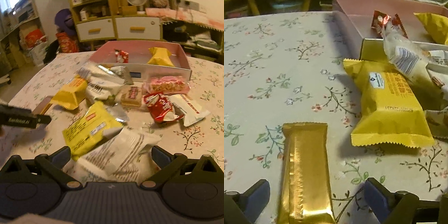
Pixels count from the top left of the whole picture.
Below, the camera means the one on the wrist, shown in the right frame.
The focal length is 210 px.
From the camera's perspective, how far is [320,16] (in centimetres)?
38.8

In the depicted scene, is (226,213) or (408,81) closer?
(226,213)

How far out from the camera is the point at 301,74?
255mm

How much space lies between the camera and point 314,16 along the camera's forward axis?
0.381 m

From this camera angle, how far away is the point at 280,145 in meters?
0.183

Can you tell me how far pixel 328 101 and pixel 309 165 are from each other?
87 mm

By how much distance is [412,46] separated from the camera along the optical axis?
0.206m

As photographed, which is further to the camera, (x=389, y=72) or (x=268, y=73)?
(x=268, y=73)

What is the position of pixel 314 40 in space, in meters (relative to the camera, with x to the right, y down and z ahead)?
(-0.032, -0.110, 0.315)

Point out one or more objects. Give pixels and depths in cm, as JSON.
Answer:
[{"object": "gold-wrapped bar", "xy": [305, 177], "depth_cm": 14.8}]

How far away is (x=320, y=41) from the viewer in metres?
0.313

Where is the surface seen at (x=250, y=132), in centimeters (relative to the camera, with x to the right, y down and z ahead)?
(-8.1, 1.8, 19.1)

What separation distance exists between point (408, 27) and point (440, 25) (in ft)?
0.271

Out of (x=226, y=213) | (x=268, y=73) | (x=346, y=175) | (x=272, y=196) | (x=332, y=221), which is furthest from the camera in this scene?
(x=268, y=73)

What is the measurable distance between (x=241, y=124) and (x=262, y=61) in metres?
0.111

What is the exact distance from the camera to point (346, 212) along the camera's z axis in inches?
5.75

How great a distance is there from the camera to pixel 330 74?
25.8 cm

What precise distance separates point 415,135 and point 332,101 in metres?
0.094
